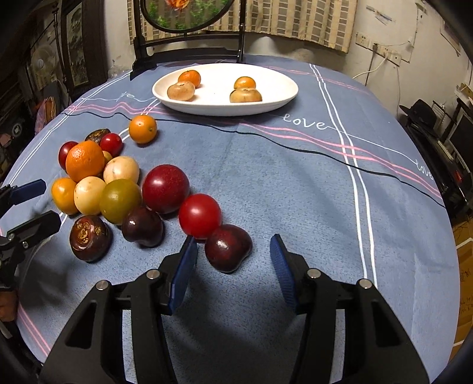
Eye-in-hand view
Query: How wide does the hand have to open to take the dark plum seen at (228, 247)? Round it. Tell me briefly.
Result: Best guess: 3cm.
